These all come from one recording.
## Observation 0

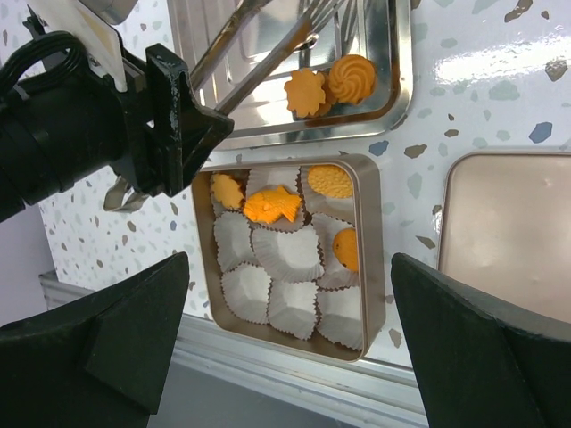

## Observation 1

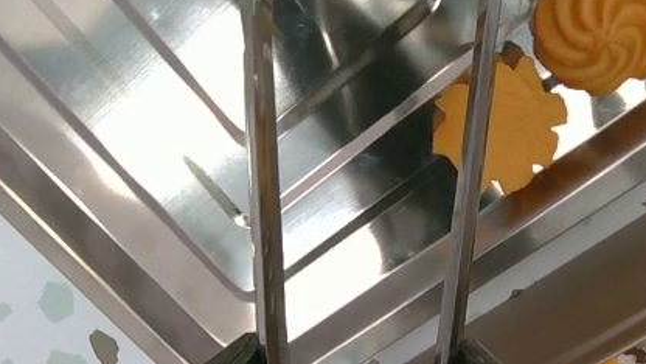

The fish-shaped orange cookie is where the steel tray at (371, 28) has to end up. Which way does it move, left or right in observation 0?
Left

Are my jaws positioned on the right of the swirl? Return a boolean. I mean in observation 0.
False

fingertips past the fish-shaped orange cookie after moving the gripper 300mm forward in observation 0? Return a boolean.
True

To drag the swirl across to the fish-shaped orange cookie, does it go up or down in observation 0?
Down

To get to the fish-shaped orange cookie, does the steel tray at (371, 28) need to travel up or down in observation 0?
Down

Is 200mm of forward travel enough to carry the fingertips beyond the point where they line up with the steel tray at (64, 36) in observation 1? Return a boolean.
True

